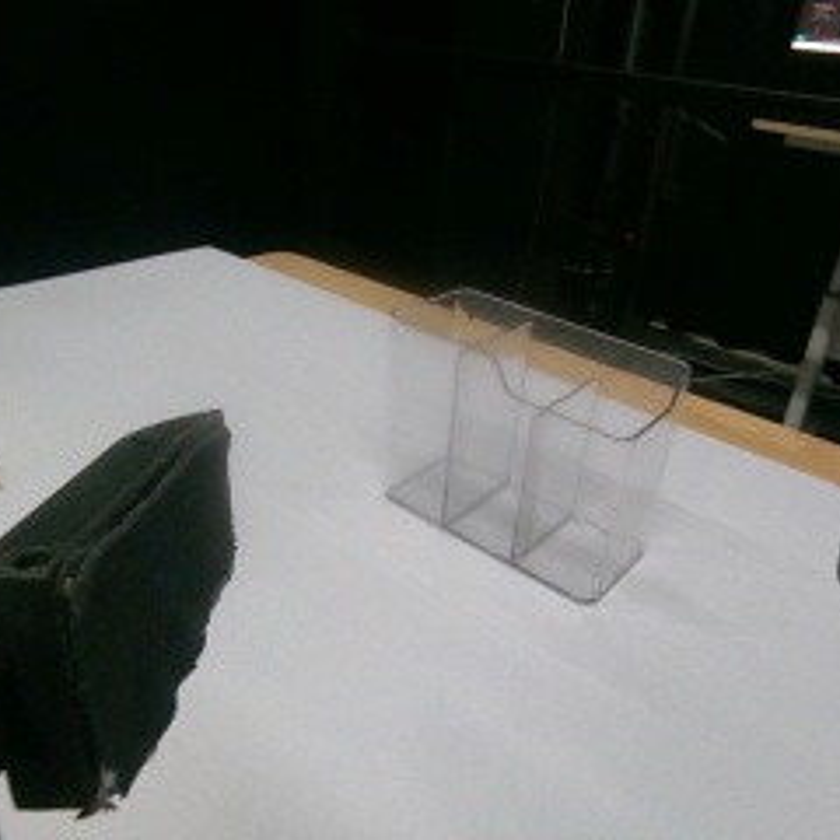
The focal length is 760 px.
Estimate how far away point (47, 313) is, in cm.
57.4
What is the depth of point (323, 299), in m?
0.653
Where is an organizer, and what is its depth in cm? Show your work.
Position in the image: (495, 414)
Edge pixels: (394, 402), (657, 489)
Size in pixels = √((657 - 394)² + (489 - 402)²) = 277 px
Real size ≈ 12.9 cm
Depth = focal length · real size / size in pixels = 760 · 12.9 / 277 = 35.4 cm
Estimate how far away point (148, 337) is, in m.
0.549
